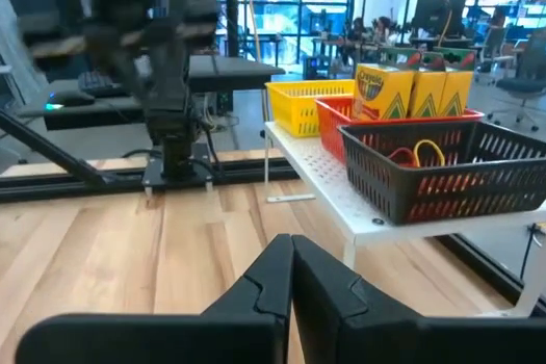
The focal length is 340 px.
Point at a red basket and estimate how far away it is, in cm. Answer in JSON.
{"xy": [327, 109], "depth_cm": 37.1}
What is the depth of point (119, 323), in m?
0.034
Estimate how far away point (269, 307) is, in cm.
6.1
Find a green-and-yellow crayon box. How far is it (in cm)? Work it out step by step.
Location: (431, 74)
Edge pixels: (422, 116), (434, 53)
Size in the image = sqrt((434 - 422)^2 + (116 - 53)^2) = 64 px
Physical size: about 6.1 cm
Depth = focal length * physical size / size in the image = 340 * 6.1 / 64 = 32.4 cm
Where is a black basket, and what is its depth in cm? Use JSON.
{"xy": [505, 170], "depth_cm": 23.3}
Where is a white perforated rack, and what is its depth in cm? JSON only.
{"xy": [366, 229], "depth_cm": 25.4}
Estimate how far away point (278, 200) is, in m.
0.584
